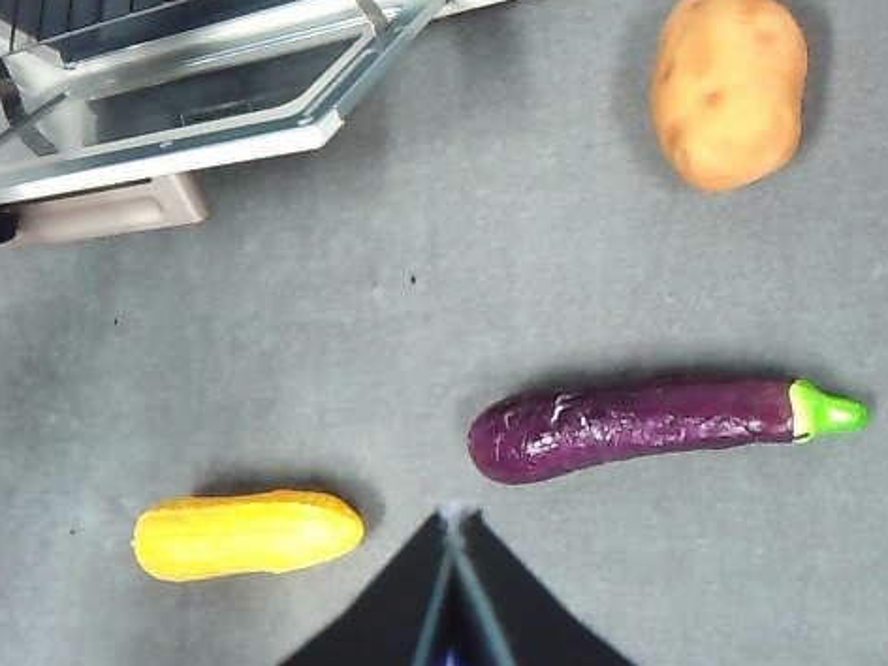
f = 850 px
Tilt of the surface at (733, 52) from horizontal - 6 degrees
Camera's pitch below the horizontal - 62 degrees
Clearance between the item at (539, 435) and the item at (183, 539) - 7.8 centimetres
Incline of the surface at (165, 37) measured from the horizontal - 77 degrees
